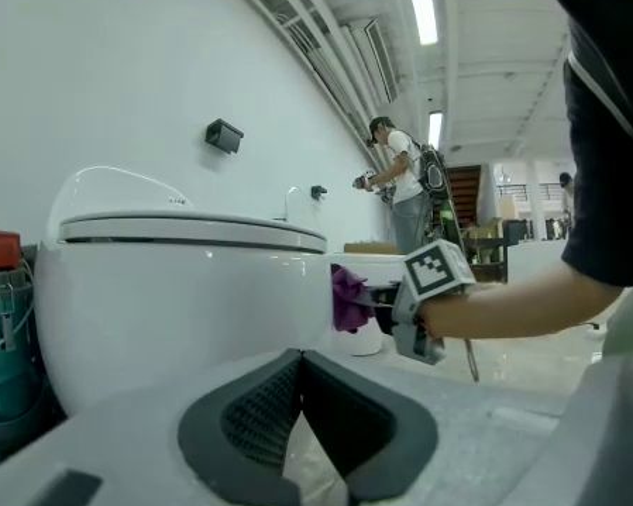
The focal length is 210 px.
Euclidean distance the purple cloth at pixel (350, 299) to the toilet at pixel (172, 293) (mm): 286
the toilet at pixel (172, 293) range from camera (mm): 129
camera depth of the surface at (458, 185) (mm): 4847
